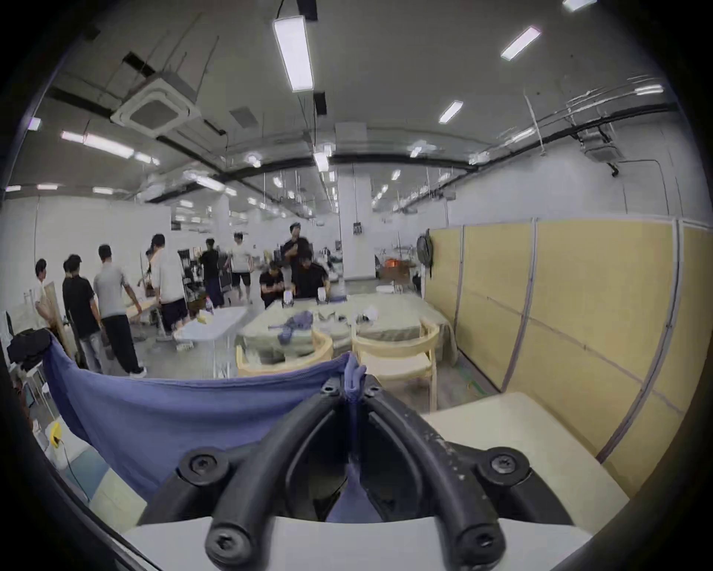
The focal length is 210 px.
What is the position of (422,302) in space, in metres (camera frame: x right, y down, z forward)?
(0.778, 0.194, 2.416)

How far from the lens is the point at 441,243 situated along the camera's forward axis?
94.84 inches

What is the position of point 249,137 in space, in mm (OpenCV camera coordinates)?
(-3575, -4960, 5290)

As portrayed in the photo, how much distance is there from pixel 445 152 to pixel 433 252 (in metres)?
6.069

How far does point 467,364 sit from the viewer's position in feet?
6.029

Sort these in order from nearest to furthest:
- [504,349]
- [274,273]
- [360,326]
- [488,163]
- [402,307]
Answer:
[504,349], [360,326], [402,307], [274,273], [488,163]

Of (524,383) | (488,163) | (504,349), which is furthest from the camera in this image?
(488,163)

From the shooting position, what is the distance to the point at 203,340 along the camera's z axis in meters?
1.158

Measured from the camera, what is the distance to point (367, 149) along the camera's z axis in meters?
5.650

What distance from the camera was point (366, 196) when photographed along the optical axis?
609.9 cm

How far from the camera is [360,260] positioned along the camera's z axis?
6.441m

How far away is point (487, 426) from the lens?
645 millimetres

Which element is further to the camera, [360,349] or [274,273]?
[274,273]

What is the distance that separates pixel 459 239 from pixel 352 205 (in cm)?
473.4

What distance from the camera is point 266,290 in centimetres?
320.8

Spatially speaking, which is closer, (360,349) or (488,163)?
(360,349)

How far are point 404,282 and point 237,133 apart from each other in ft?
23.899

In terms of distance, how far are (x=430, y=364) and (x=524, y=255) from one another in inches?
38.39

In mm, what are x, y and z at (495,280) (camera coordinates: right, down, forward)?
(1107, -41, 1447)

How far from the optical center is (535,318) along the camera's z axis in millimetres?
1015

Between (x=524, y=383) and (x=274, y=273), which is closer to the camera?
(x=524, y=383)

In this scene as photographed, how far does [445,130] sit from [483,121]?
1.462m

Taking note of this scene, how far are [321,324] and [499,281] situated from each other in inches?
61.86
